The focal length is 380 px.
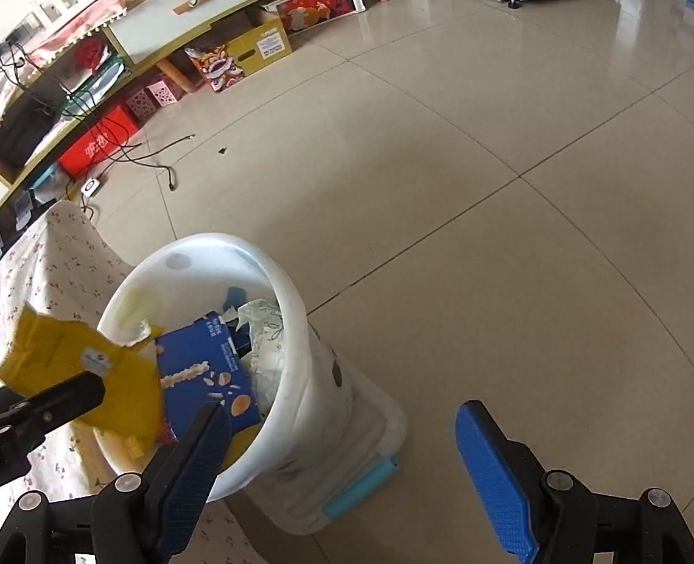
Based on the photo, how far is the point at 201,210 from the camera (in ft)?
2.41

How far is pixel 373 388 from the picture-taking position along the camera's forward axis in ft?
1.21

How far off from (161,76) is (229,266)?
1061mm

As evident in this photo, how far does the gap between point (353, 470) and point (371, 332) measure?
22.5 cm

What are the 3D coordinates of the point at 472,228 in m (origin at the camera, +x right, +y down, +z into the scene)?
(0.199, -0.086, 0.568)

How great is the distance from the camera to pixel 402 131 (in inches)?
27.92

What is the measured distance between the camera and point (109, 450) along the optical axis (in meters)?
0.20

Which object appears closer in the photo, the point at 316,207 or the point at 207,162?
the point at 316,207

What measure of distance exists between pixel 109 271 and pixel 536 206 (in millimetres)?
665

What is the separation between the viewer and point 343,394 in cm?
32.8

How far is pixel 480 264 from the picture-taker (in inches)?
21.18

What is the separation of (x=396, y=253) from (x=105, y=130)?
102.2 cm

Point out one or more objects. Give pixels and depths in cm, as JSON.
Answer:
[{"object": "yellow wrapper", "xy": [79, 361], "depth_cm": 19.0}]

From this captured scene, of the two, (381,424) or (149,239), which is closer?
(381,424)

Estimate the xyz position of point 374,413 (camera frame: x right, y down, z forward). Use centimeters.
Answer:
(2.7, 12.9, 35.3)

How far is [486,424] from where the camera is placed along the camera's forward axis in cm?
9.2

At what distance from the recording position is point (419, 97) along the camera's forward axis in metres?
0.75

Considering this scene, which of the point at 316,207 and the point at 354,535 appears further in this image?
the point at 316,207
